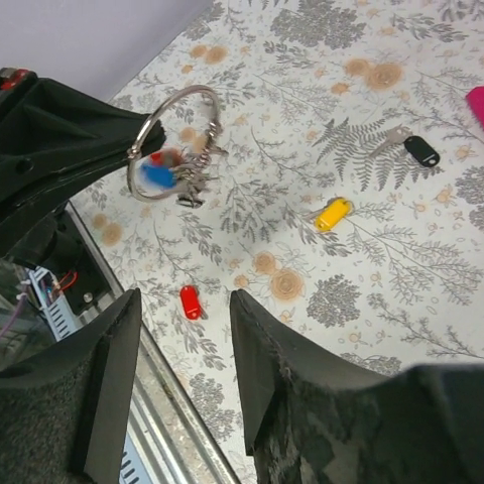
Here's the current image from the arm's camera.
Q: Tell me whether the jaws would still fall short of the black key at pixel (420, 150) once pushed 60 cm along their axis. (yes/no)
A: No.
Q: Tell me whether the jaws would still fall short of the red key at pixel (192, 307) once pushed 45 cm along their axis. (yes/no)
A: No.
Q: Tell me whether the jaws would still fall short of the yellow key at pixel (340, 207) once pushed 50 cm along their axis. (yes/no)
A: No.
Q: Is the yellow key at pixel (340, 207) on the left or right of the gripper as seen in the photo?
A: Right.
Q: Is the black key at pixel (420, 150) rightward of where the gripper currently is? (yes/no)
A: Yes.
